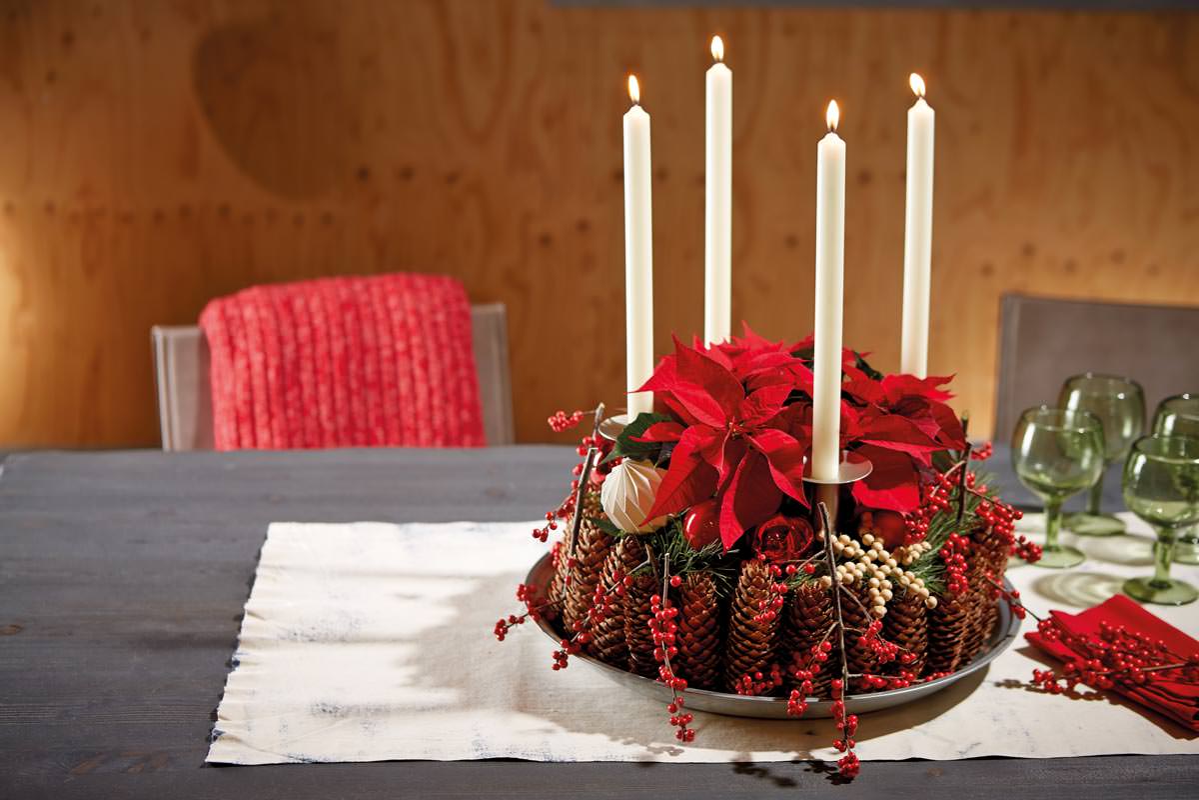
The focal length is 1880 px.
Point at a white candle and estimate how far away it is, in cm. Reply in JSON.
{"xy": [829, 302], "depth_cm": 132.1}
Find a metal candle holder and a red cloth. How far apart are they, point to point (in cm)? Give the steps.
Metal candle holder: at (833, 486), depth ≈ 136.5 cm
Red cloth: at (344, 365), depth ≈ 233.7 cm
Offset in the image plane ≈ 49.9 cm
Depth offset = 233.7 - 136.5 = 97.2 cm
Total distance = √(offset in the image plane² + depth offset²) = √(49.9² + 97.2²) = 109.3 cm
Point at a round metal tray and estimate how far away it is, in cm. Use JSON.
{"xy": [780, 702], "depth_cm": 133.1}
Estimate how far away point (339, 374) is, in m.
2.338
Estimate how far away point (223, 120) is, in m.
3.243
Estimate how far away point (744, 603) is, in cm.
132.4
